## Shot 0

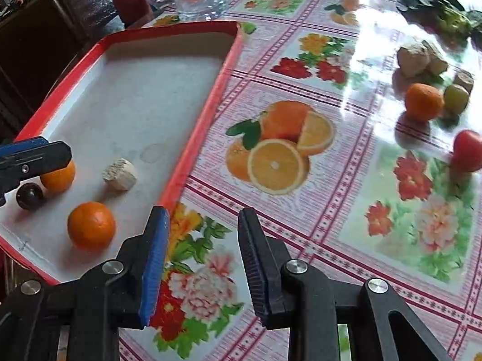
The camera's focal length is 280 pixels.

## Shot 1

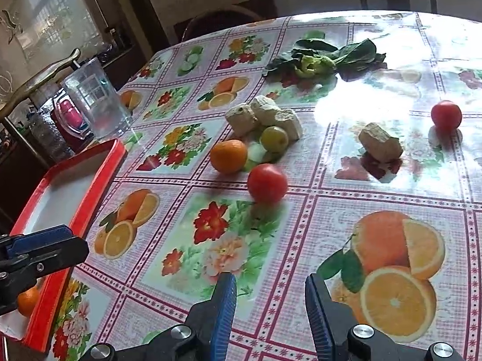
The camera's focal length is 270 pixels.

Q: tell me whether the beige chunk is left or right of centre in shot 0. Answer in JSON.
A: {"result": "left"}
